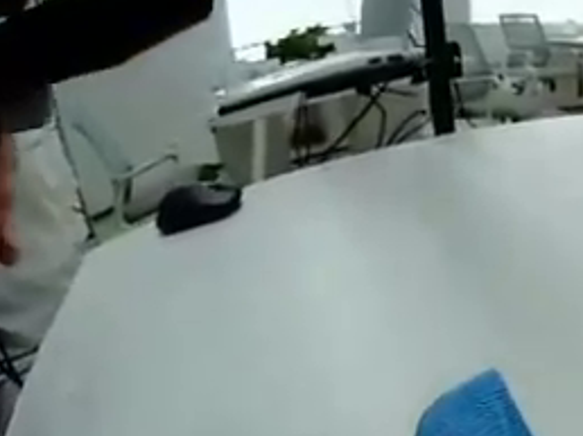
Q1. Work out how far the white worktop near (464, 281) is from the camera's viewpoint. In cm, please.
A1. 25.0 centimetres

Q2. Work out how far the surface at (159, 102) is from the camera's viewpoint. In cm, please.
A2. 428.8 centimetres

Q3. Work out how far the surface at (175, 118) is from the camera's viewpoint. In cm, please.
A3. 432.1 centimetres

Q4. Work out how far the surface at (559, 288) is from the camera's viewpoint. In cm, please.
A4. 21.8 centimetres

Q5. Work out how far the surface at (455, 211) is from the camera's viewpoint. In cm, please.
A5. 34.6 centimetres

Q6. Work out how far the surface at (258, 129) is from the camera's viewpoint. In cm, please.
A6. 198.8 centimetres

